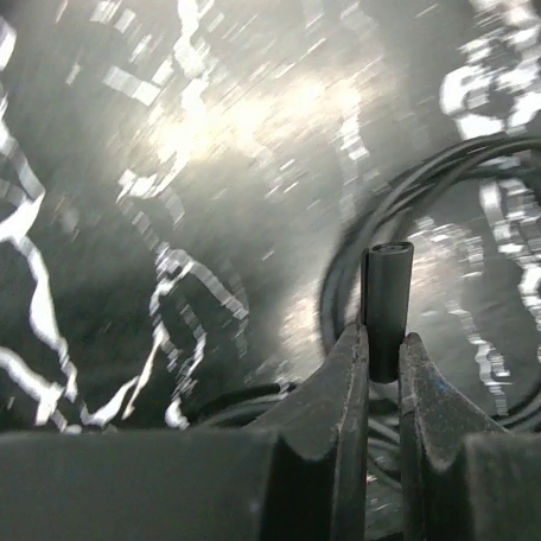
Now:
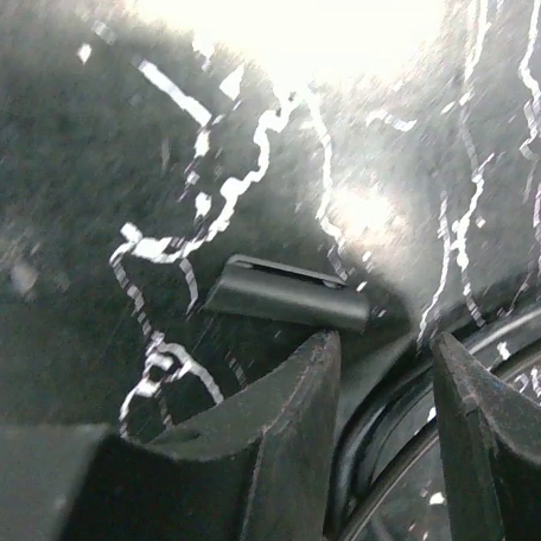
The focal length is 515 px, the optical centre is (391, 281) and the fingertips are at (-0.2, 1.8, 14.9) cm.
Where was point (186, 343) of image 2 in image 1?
[185, 247]
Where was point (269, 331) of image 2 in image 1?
[238, 230]
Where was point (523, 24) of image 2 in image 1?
out of view
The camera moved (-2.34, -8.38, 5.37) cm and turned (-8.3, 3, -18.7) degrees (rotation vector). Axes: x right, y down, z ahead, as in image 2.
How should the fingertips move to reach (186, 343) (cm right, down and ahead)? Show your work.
Same point in image 1: (185, 247)
Lens distortion: small
Without the rotation = (185, 247) rotated by (8.3, -3, 18.7) degrees = (182, 98)
Shift in y = 98 − 343 = -245 px
Pixels from centre = 98 − 281 = -183 px
Depth = (focal length × move down − pixels from centre × move ahead) / shift = (515 × (-8.38) − (-183) × 5.37) / (-245) = (-4315.7 − (-982.71)) / (-245) = -3332.99 / (-245) = 13.6 cm
Right of the camera = (x − centre x) × depth / focal length = (186 − 391) × 13.6 / 515 = -5.4 cm
Down from the camera = (y − centre y) × depth / focal length = (343 − 281) × 13.6 / 515 = 1.6 cm
Offset = (right, down, depth) − fingertips = (-5.4, 1.6, 13.6) − (-0.2, 1.8, 14.9) = (-5.2, -0.2, -1.3) cm
Is that point where the fingertips would close? no
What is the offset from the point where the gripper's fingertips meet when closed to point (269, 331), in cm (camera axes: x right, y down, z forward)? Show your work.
Same point in image 1: (238, 230)
Lens distortion: small
Without the rotation = (238, 230) rotated by (8.3, -3, 18.7) degrees = (241, 99)
Shift in y = 99 − 331 = -232 px
Pixels from centre = 99 − 281 = -182 px
Depth = (focal length × move down − pixels from centre × move ahead) / shift = (515 × (-8.38) − (-182) × 5.37) / (-232) = (-4315.7 − (-977.34)) / (-232) = -3338.36 / (-232) = 14.4 cm
Right of the camera = (x − centre x) × depth / focal length = (269 − 391) × 14.4 / 515 = -3.4 cm
Down from the camera = (y − centre y) × depth / focal length = (331 − 281) × 14.4 / 515 = 1.4 cm
Offset = (right, down, depth) − fingertips = (-3.4, 1.4, 14.4) − (-0.2, 1.8, 14.9) = (-3.2, -0.4, -0.5) cm
Is that point where the fingertips would close? maybe
